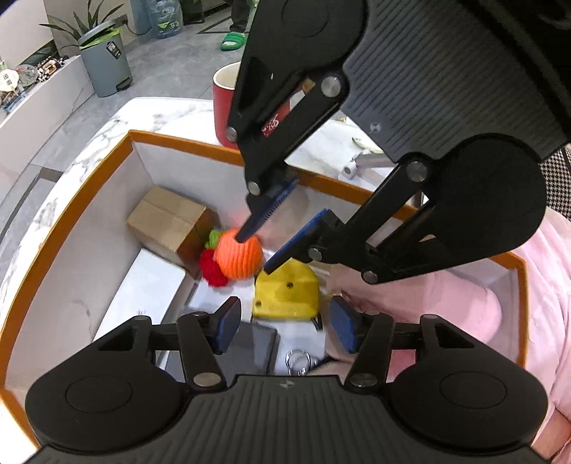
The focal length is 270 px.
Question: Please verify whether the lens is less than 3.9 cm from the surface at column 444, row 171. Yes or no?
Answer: no

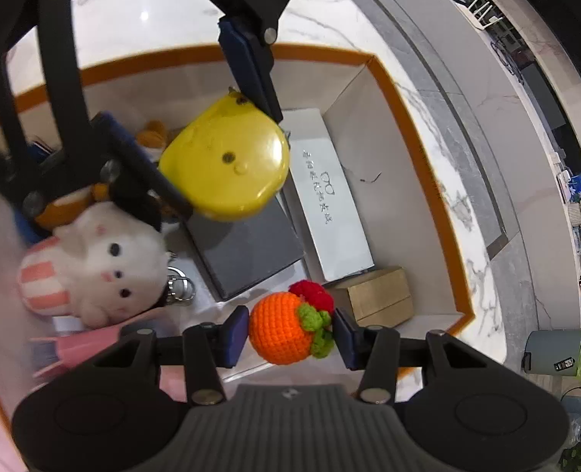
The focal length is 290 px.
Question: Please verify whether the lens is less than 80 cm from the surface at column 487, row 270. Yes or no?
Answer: yes

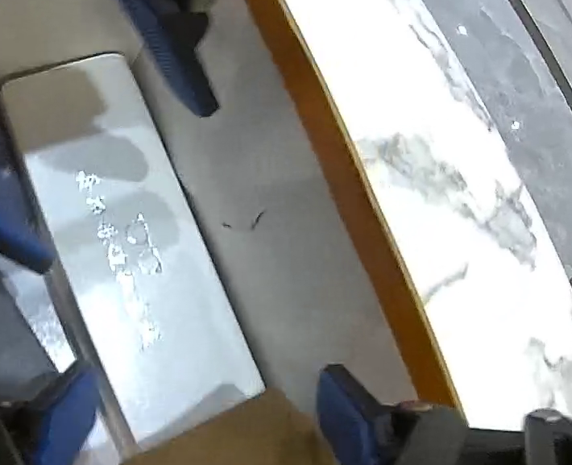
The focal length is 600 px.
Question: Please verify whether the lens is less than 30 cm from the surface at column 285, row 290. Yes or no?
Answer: yes

